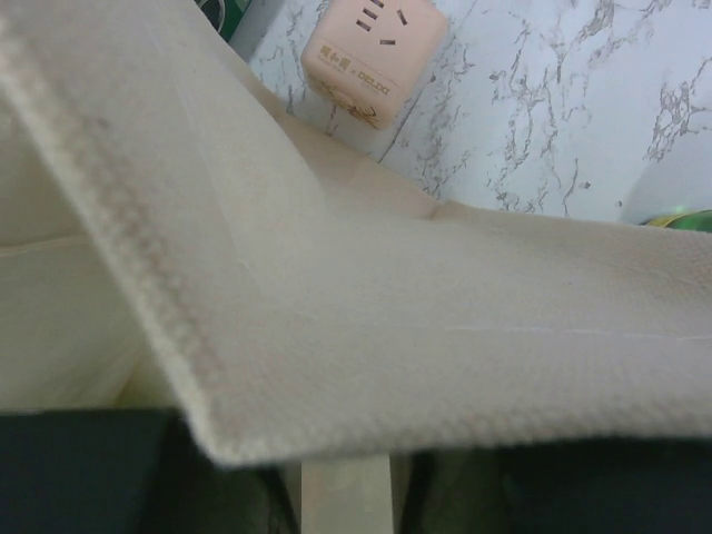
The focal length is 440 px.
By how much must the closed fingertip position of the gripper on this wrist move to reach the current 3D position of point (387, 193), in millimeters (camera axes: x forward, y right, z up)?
(123, 23, 67)

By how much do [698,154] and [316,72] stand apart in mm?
255

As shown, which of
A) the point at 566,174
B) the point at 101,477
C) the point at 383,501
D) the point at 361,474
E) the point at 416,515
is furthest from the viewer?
the point at 566,174

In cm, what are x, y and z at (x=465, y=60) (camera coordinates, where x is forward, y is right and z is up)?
(27.1, 7.0, 13.0)

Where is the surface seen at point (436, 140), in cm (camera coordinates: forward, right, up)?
(27.8, 5.3, 8.1)

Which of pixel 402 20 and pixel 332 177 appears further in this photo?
pixel 332 177

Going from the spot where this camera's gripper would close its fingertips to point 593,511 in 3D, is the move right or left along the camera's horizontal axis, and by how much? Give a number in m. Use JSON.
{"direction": "right", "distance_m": 0.018}

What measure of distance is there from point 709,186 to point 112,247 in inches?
14.25

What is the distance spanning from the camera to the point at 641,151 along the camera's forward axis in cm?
28.3

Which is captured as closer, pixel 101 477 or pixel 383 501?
pixel 101 477

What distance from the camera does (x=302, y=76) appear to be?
26.9 centimetres

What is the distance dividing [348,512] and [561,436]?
0.648 feet

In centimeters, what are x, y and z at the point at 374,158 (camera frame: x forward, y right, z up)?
(27.8, 1.3, 7.0)

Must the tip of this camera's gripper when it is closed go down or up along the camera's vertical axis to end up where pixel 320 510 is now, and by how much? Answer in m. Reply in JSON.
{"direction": "down", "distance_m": 0.103}

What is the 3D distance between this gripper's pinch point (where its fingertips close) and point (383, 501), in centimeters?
9.0

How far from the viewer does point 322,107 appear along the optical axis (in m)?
0.272

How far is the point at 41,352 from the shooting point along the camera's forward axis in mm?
148

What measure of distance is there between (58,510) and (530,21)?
32.0 centimetres

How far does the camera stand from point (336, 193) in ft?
0.850

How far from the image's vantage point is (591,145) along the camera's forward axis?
0.922ft

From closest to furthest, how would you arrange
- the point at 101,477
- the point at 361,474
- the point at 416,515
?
the point at 101,477 → the point at 416,515 → the point at 361,474

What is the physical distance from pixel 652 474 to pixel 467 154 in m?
0.269

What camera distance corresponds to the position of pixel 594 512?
0.096ft

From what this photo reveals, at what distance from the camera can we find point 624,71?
0.275 meters

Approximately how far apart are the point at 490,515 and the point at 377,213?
0.227 meters

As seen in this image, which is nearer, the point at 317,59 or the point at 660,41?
the point at 317,59

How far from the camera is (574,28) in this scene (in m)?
0.270
